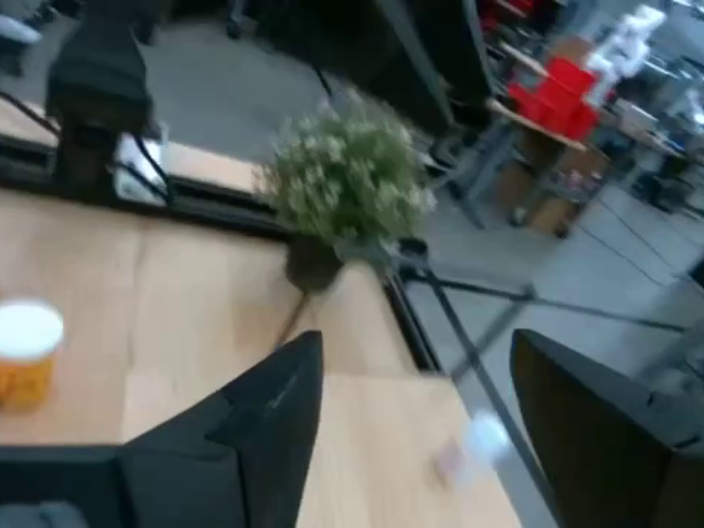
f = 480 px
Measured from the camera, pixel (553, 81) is 2.60 m away.
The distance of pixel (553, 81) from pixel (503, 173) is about 0.92 m.
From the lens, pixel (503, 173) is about 3.45 m away.
